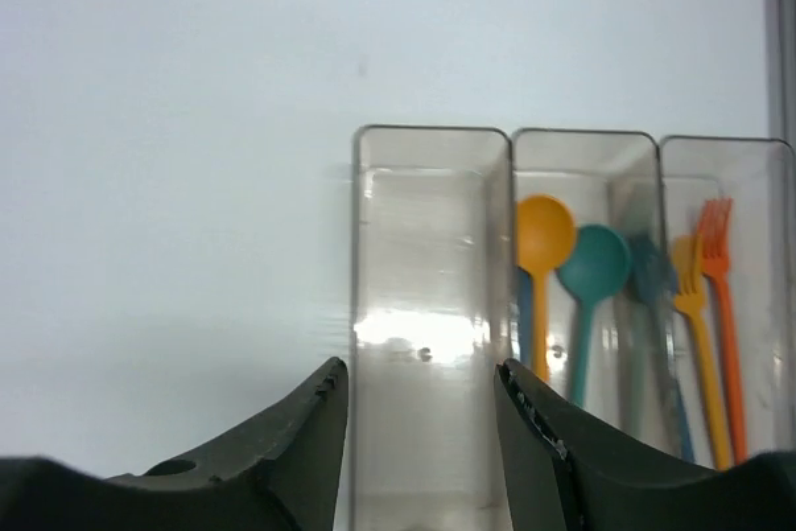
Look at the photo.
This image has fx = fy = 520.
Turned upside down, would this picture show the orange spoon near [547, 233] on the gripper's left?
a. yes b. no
a
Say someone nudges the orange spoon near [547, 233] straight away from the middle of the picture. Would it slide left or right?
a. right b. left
a
